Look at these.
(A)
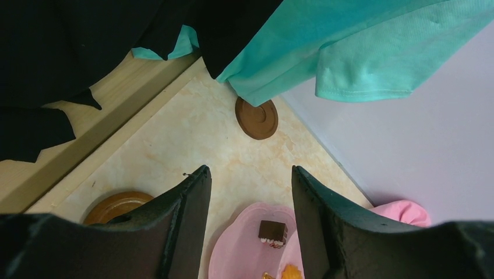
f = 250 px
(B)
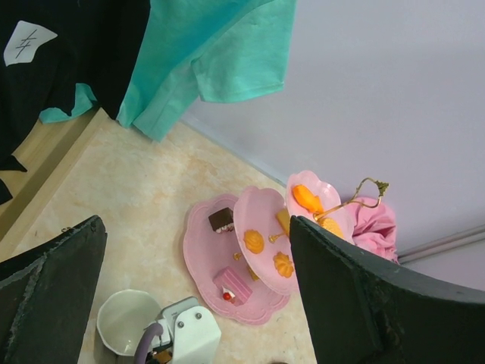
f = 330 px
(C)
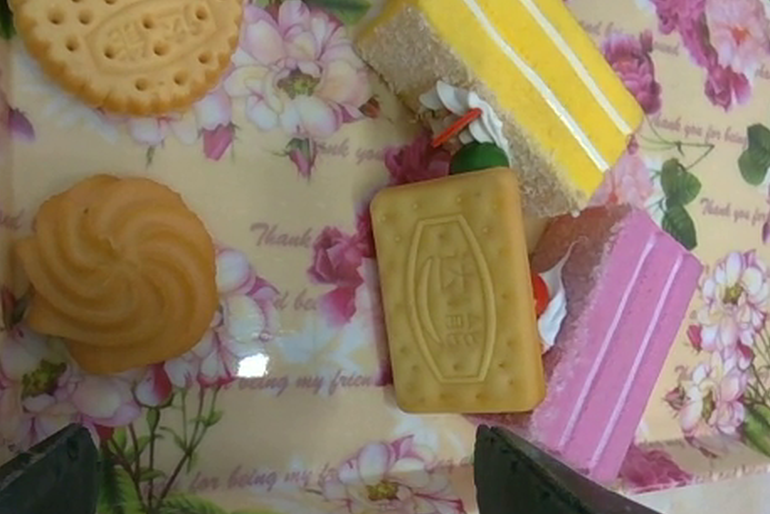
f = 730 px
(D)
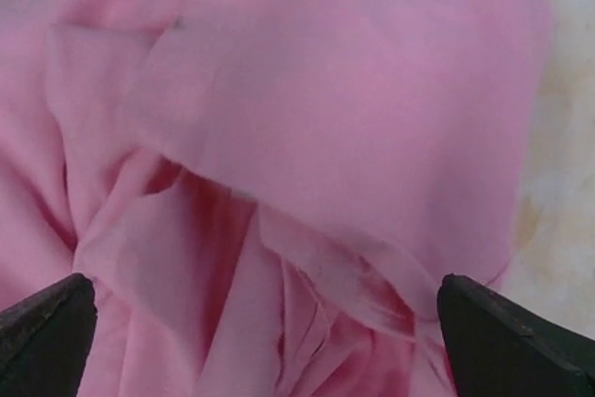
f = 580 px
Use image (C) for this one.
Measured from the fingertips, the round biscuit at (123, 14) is 9cm away.
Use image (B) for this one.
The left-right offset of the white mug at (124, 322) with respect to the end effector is 10cm to the left.
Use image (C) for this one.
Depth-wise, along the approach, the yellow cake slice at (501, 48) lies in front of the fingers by 7cm.
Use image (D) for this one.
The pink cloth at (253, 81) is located 6cm from the end effector's fingertips.
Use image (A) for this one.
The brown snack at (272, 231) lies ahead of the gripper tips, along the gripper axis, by 8cm.
